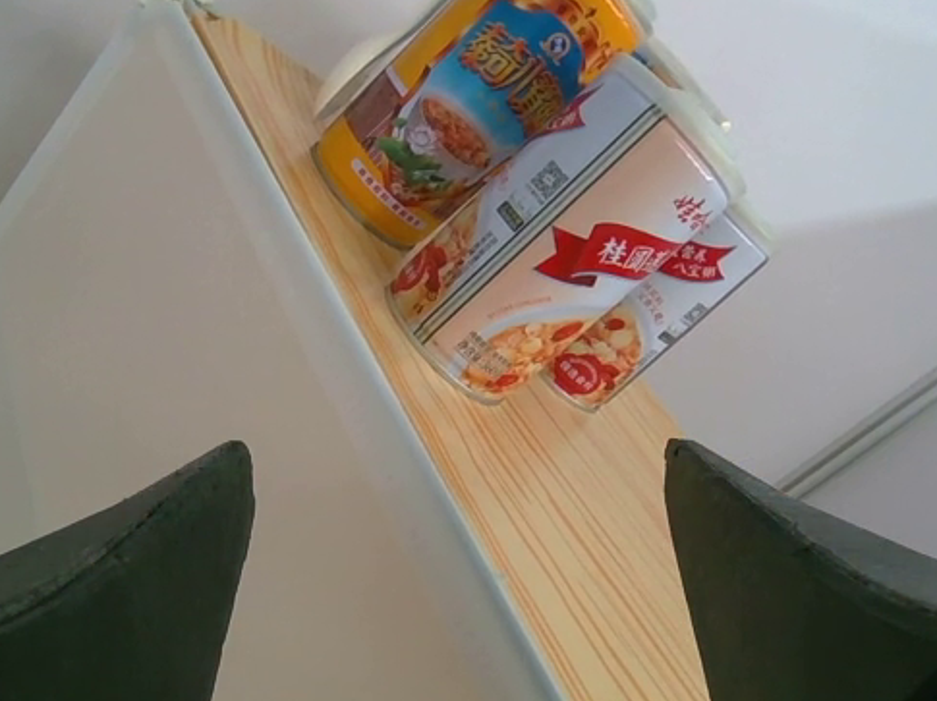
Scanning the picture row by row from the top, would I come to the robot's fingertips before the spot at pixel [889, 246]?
No.
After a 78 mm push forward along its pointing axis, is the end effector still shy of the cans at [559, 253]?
Yes.
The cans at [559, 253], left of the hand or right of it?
That's right.
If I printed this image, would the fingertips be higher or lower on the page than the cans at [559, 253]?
In the image, the fingertips appear lower than the cans at [559, 253].
